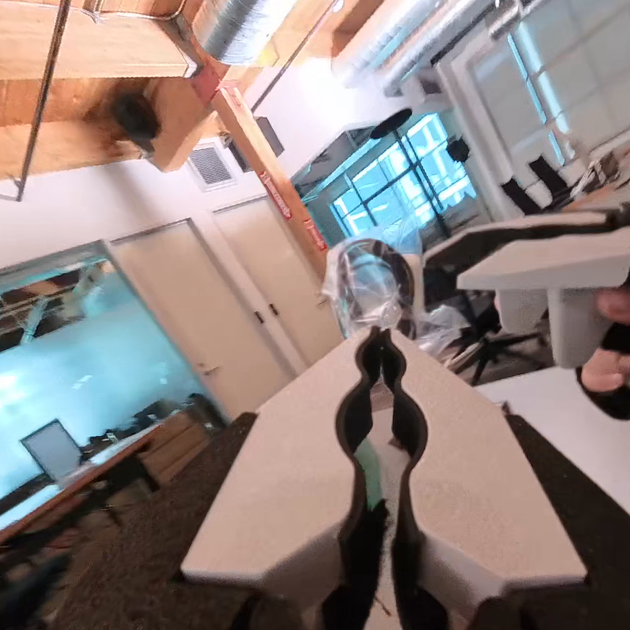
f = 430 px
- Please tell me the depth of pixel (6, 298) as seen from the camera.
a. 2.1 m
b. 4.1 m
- b. 4.1 m
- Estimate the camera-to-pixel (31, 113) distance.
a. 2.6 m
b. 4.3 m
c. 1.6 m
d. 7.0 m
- b. 4.3 m
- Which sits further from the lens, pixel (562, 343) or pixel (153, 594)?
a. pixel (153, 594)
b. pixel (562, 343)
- b. pixel (562, 343)
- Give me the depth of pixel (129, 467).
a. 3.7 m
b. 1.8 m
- b. 1.8 m
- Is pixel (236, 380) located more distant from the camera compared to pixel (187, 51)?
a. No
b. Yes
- b. Yes
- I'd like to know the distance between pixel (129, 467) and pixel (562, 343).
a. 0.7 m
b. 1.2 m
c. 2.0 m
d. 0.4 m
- c. 2.0 m
